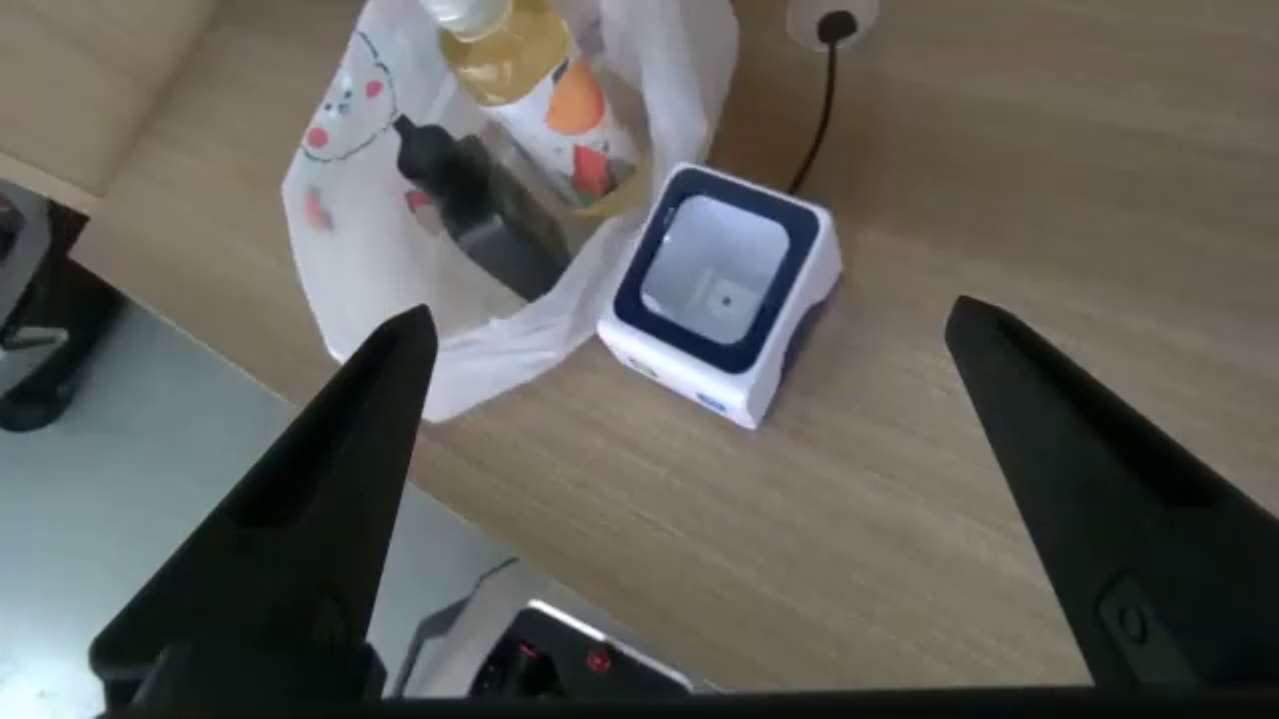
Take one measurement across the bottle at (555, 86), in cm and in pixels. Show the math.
Physical span ~ 5.7 cm
Endpoints: (498, 121), (589, 66)
Span in pixels = sqrt((589 - 498)**2 + (121 - 66)**2) = 106 px
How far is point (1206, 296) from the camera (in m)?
0.313
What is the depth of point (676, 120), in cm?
39.3
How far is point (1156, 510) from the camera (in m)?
0.075
